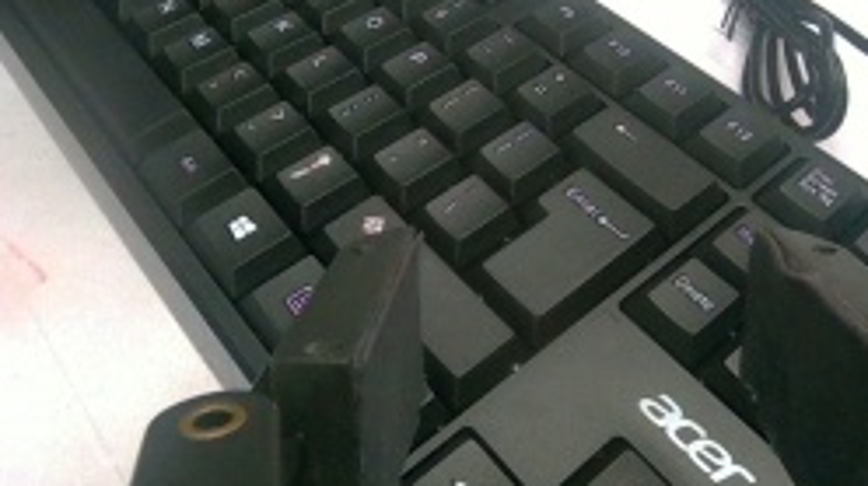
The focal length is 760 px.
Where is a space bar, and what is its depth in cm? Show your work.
Position in the image: (127, 99)
Endpoints: (53, 59), (105, 18)
Size in pixels = √((105 − 53)² + (59 − 18)²) = 66 px
Actual size ≈ 1.7 cm
Depth = focal length × actual size ÷ size in pixels = 760 × 1.7 ÷ 66 = 19.6 cm
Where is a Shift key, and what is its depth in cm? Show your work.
Position in the image: (561, 267)
Endpoints: (541, 222), (600, 296)
Size in pixels = √((600 − 541)² + (296 − 222)²) = 95 px
Actual size ≈ 1.9 cm
Depth = focal length × actual size ÷ size in pixels = 760 × 1.9 ÷ 95 = 15.2 cm
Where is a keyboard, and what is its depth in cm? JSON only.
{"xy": [323, 75], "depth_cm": 18.4}
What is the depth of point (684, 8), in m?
0.240
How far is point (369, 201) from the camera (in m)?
0.161
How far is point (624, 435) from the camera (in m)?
0.134
